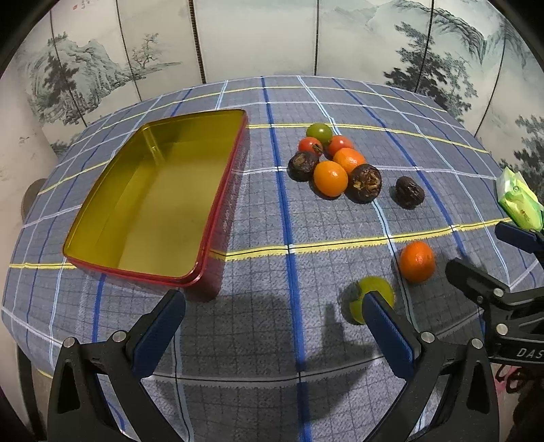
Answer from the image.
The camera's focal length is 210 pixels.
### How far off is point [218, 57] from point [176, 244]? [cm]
86.9 centimeters

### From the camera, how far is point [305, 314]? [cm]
15.3 centimeters

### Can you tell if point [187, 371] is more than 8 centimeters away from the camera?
Yes

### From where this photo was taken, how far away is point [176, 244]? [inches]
7.5 inches

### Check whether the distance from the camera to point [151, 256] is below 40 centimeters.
Yes

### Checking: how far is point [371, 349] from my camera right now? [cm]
13.2 centimeters

